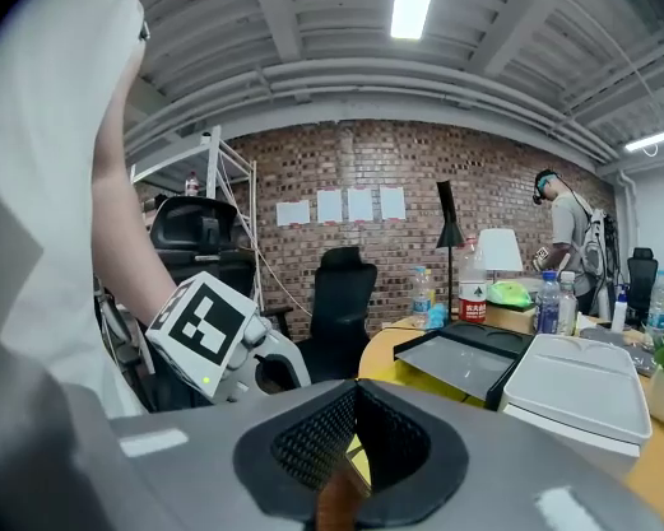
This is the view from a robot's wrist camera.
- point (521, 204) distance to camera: 1.350 meters.
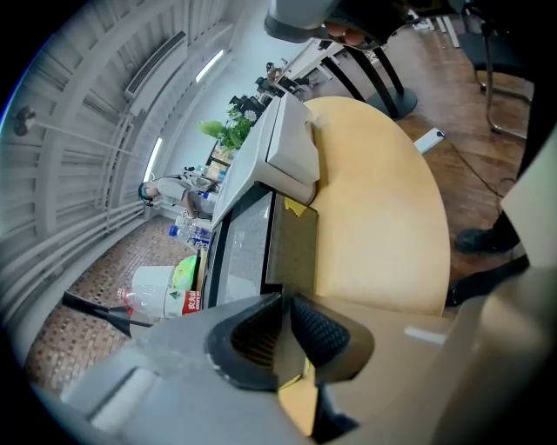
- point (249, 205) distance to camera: 0.152 meters.
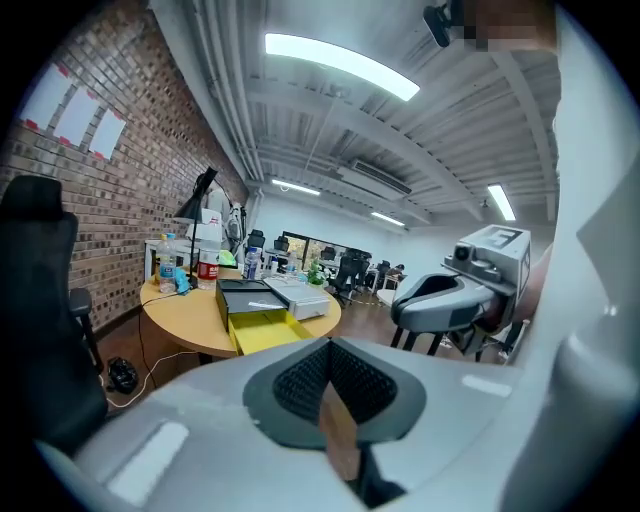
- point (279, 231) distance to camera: 3.843 meters.
